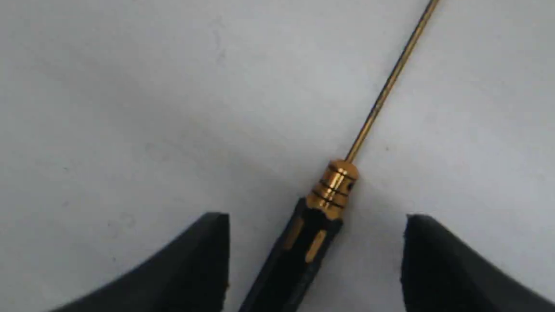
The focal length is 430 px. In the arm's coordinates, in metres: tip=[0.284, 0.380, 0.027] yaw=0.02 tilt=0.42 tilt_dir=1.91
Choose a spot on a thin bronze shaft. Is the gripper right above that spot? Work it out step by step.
Thin bronze shaft: at (386, 90)
Where the gripper would land: (328, 227)
Error right in the image ≈ 0.020 m
Error up in the image ≈ 0.052 m
Image right, in the arm's axes = (cos(yaw), sin(yaw)) = (cos(0.02), sin(0.02)) = (1.000, 0.020)
Image up, in the arm's axes = (-sin(yaw), cos(yaw)) = (-0.020, 1.000)
Move = error right · image right + error up · image up = 0.020 · (1.000, 0.020) + 0.052 · (-0.020, 1.000) = (0.019, 0.052) m
New position = tip + move = (0.284, 0.380) + (0.019, 0.052) = (0.303, 0.432) m
Length of the move = √(0.019² + 0.052²) = 0.055 m
Lined up (within 0.02 m)? 0.055 ≥ 0.02, so no
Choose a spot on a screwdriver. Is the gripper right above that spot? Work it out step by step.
Screwdriver: at (292, 264)
Where the gripper would land: (328, 227)
Error right in the image ≈ -0.012 m
Error up in the image ≈ -0.014 m
Image right, in the arm's axes = (cos(yaw), sin(yaw)) = (cos(0.02), sin(0.02)) = (1.000, 0.020)
Image up, in the arm's axes = (-sin(yaw), cos(yaw)) = (-0.020, 1.000)
Move = error right · image right + error up · image up = -0.012 · (1.000, 0.020) + (-0.014) · (-0.020, 1.000) = (-0.012, -0.014) m
New position = tip + move = (0.284, 0.380) + (-0.012, -0.014) = (0.272, 0.366) m
Length of the move = √((-0.012)² + (-0.014)²) = 0.018 m
Lined up (within 0.02 m)? 0.018 < 0.02, so yes
